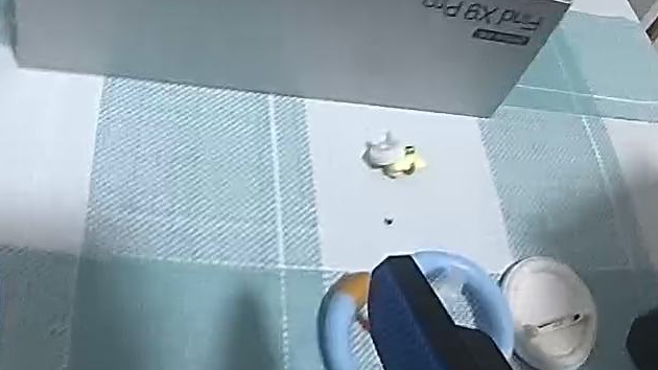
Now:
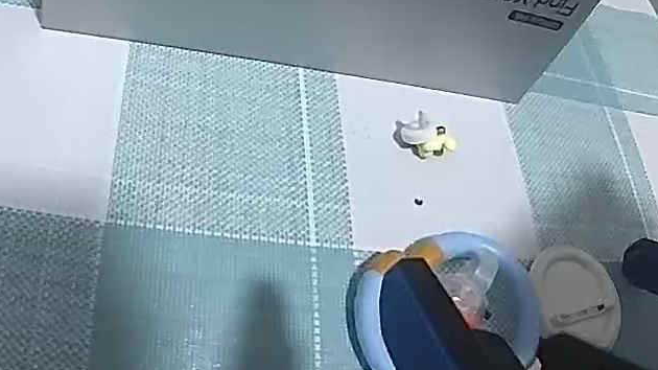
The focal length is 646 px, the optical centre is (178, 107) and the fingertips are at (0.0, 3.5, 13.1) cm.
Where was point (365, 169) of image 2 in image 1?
[334, 191]
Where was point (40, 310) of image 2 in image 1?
[20, 340]
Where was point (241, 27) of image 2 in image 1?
[210, 59]
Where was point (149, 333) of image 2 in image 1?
[127, 357]
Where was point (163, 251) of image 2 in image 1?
[137, 279]
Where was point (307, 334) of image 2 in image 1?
[278, 354]
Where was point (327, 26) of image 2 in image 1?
[294, 54]
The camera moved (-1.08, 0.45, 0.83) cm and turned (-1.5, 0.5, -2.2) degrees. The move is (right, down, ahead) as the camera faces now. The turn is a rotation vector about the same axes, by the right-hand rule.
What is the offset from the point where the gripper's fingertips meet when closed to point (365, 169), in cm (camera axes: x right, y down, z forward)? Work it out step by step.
Same point in image 1: (334, 191)
Lens distortion: small
Without the rotation = (334, 191) rotated by (1.5, -0.5, 2.2) degrees = (325, 179)
Disparity in x = 325 - 365 = -40 px
Pixels from centre = 325 - 178 = 147 px
Depth = (focal length × move right - pixels from centre × move ahead) / disparity = (646 × (-1.08) - 147 × 0.83) / (-40) = (-697.68 - 122.01) / (-40) = -819.69 / (-40) = 20.5 cm
Right of the camera ≈ 6.1 cm
Down from the camera ≈ 2.0 cm
Offset = (right, down, depth) - fingertips = (6.1, 2.0, 20.5) - (0.0, 3.5, 13.1) = (6.1, -1.5, 7.4) cm
Between the fingers? no
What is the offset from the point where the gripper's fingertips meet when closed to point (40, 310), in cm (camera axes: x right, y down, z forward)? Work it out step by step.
Same point in image 1: (20, 340)
Lens distortion: too large to triangulate
Depth by eye ≈ 15.3 cm
Right of the camera ≈ -3.5 cm
Down from the camera ≈ 5.1 cm
Offset = (right, down, depth) - fingertips = (-3.5, 5.1, 15.3) - (0.0, 3.5, 13.1) = (-3.5, 1.6, 2.2) cm
Between the fingers? no
